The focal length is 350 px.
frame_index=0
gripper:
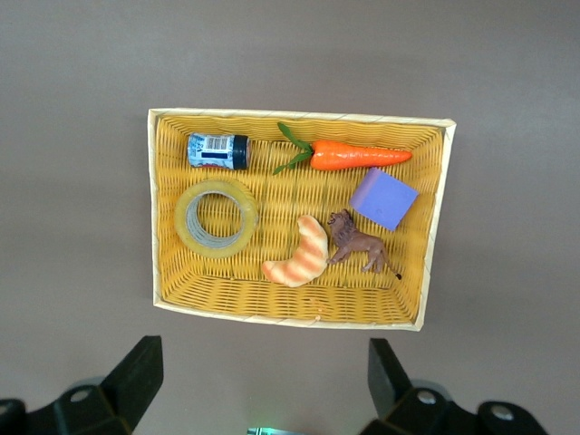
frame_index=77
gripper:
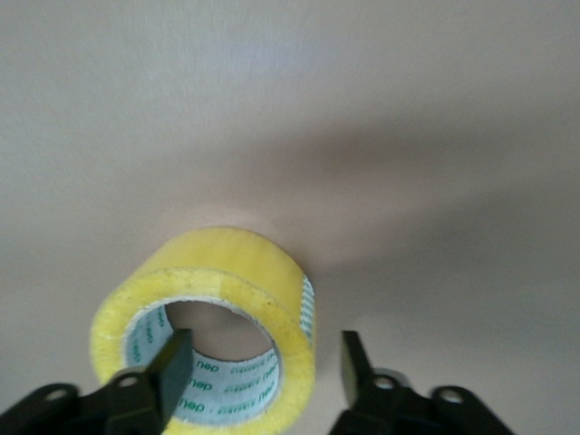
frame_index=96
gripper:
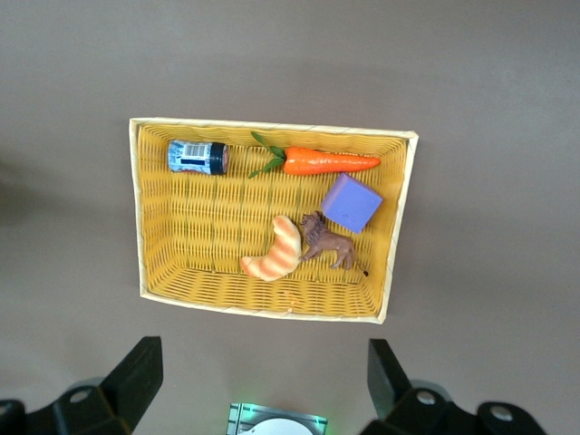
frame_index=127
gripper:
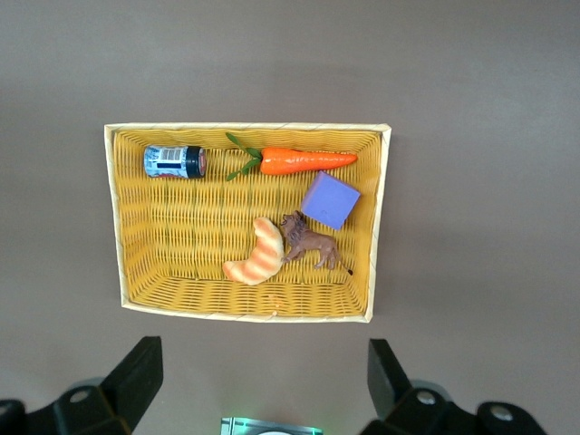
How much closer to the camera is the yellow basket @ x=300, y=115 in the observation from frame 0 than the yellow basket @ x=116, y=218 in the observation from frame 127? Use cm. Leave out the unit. 6.9
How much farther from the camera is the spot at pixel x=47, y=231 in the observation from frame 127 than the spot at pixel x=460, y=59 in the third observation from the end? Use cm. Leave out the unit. 41.9
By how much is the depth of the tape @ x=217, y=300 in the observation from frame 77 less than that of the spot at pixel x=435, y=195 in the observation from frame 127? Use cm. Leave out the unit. 39.6
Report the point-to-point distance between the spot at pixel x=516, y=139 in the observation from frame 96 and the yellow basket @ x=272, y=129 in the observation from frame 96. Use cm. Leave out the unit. 36.2
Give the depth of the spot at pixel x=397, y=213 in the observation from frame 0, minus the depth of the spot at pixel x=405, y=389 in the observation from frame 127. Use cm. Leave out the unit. 35.0
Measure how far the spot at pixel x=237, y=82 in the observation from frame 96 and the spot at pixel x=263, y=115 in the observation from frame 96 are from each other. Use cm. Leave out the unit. 6.0
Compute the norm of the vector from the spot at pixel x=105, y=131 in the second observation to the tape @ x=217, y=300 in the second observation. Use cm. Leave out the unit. 11.2
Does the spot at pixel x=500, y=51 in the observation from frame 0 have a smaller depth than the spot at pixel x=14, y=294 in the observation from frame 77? No
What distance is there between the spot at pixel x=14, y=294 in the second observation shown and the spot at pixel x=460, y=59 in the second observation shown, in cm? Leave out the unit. 29.1
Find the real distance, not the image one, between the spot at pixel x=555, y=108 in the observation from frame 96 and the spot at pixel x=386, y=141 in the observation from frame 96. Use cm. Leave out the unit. 25.7
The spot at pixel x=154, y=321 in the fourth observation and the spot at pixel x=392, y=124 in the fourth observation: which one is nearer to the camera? spot at pixel x=392, y=124 in the fourth observation
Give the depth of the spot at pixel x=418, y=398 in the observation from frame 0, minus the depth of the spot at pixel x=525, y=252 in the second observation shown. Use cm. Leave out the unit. -8.4
